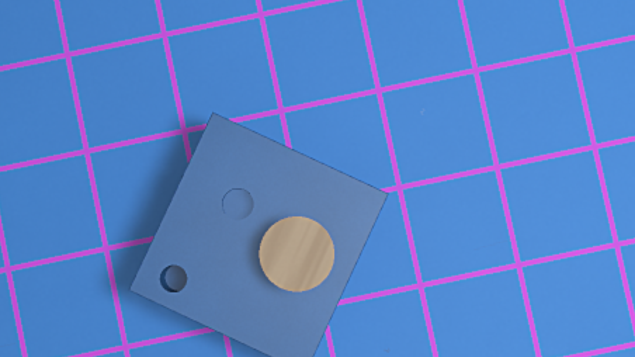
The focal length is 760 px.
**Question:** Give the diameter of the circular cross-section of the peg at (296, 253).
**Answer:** 3 centimetres.

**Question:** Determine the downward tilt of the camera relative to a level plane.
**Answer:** 84 degrees.

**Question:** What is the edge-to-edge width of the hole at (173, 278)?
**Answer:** 1 centimetre.

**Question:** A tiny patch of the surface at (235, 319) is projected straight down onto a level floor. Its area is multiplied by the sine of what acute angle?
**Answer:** 90 degrees.

